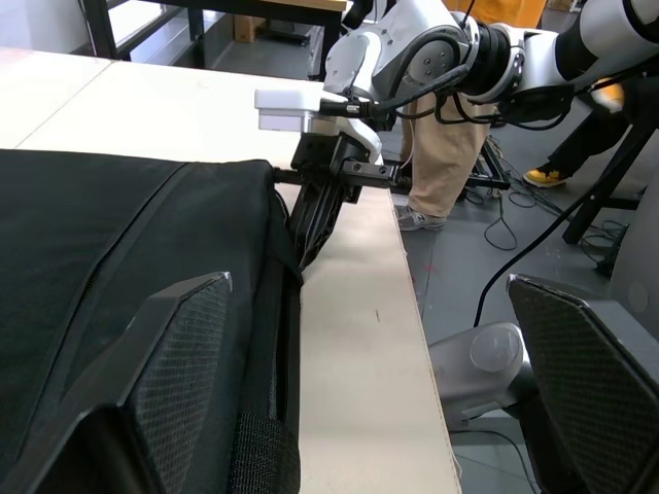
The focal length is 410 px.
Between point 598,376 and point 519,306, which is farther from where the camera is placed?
point 519,306

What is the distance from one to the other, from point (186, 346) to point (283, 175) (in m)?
0.269

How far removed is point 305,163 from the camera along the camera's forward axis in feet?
0.991

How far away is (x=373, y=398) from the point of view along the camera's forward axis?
23.4 cm

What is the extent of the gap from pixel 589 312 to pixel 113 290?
0.233m

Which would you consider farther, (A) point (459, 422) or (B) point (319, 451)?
(A) point (459, 422)

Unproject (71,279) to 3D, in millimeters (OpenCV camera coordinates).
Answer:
(-151, 20, 235)

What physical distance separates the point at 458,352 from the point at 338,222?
0.796 feet

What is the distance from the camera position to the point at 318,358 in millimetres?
251

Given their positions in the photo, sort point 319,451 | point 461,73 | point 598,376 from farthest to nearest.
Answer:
point 461,73
point 319,451
point 598,376

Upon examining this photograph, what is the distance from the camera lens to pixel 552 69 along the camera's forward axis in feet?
1.086

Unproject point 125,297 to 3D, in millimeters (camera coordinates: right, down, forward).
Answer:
(-115, 29, 228)

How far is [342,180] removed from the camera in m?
0.302

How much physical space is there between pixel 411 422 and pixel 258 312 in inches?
4.29

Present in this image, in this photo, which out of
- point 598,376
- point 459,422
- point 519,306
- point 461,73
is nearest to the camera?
point 598,376

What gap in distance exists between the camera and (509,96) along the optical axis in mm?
347

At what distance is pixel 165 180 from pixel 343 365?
203 mm

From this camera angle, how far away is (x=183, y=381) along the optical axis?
7.3 cm

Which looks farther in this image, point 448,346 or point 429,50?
point 448,346

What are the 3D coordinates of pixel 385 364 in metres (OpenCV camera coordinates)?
(0.035, 0.074, 0.252)

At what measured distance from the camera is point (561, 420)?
8.0cm

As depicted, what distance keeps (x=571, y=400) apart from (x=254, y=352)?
0.600 feet

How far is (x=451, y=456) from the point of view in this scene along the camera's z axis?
8.45 inches
